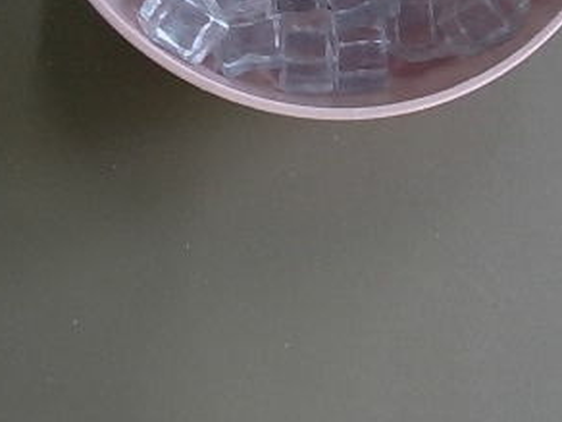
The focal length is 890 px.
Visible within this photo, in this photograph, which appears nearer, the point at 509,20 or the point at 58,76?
the point at 509,20

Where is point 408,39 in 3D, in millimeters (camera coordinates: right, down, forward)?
(47, -62, 320)

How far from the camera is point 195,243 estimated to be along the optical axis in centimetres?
36.9

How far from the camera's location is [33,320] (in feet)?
1.20

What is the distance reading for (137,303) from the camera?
368mm

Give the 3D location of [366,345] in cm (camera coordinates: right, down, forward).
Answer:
(3.6, 5.6, 37.1)

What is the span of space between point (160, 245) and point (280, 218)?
0.05 metres

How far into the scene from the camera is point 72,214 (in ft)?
1.20

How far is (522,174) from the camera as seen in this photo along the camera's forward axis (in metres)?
0.38

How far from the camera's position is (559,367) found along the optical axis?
37.4 centimetres

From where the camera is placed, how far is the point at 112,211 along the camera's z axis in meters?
0.37

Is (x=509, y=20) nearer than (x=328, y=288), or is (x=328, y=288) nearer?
(x=509, y=20)

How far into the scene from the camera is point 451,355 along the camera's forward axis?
1.222ft

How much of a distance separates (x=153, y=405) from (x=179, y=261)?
0.06 meters

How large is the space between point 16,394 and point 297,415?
0.11m

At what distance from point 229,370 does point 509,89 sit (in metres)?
0.17

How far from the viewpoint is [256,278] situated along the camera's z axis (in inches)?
14.55

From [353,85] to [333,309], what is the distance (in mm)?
99

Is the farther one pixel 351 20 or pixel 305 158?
pixel 305 158

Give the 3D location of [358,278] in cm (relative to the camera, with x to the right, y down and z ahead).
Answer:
(3.3, 2.8, 37.1)

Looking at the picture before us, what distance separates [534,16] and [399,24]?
0.160ft
